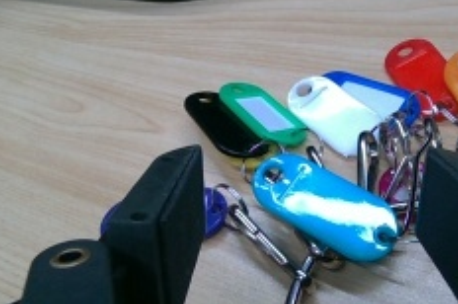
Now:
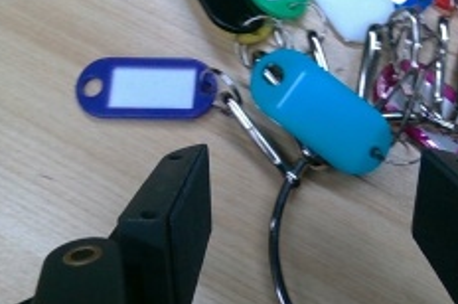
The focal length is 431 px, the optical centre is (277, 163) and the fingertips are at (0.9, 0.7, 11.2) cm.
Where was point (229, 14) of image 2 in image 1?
[236, 145]
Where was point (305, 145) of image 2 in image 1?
[311, 239]
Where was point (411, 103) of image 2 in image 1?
[414, 194]
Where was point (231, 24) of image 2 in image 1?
[238, 151]
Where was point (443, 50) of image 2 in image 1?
[434, 142]
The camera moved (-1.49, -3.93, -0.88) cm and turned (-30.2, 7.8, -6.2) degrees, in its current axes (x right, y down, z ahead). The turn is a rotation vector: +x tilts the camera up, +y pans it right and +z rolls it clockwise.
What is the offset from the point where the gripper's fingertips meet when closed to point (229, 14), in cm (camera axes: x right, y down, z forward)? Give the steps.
Match in image 1: (236, 145)
Lens distortion: small
With the camera's turn undone = (236, 145) rotated by (30.2, -7.8, 6.2) degrees = (177, -126)
Parallax in y = -126 - 14 = -140 px
Pixels from centre = -126 - 163 = -289 px
Depth = (focal length × move down - pixels from centre × move ahead) / parallax = (431 × (-3.93) - (-289) × (-0.88)) / (-140) = (-1693.83 - 254.32) / (-140) = -1948.15 / (-140) = 13.9 cm
Right of the camera = (x - centre x) × depth / focal length = (229 - 277) × 13.9 / 431 = -1.5 cm
Down from the camera = (y - centre y) × depth / focal length = (14 - 163) × 13.9 / 431 = -4.8 cm
From the fingertips = (right, down, depth) - fingertips = (-1.5, -4.8, 13.9) - (0.9, 0.7, 11.2) = (-2.4, -5.5, 2.7) cm
Between the fingers? no
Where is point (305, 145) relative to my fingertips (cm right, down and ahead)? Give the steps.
Match in image 1: (311, 239)
Lens distortion: small
With the camera's turn undone = (311, 239) rotated by (30.2, -7.8, 6.2) degrees = (255, 5)
Parallax in y = 5 - 145 = -140 px
Pixels from centre = 5 - 163 = -158 px
Depth = (focal length × move down - pixels from centre × move ahead) / parallax = (431 × (-3.93) - (-158) × (-0.88)) / (-140) = (-1693.83 - 139.04) / (-140) = -1832.87 / (-140) = 13.1 cm
Right of the camera = (x - centre x) × depth / focal length = (305 - 277) × 13.1 / 431 = 0.9 cm
Down from the camera = (y - centre y) × depth / focal length = (145 - 163) × 13.1 / 431 = -0.5 cm
From the fingertips = (right, down, depth) - fingertips = (0.9, -0.5, 13.1) - (0.9, 0.7, 11.2) = (0.0, -1.2, 1.9) cm
Between the fingers? no
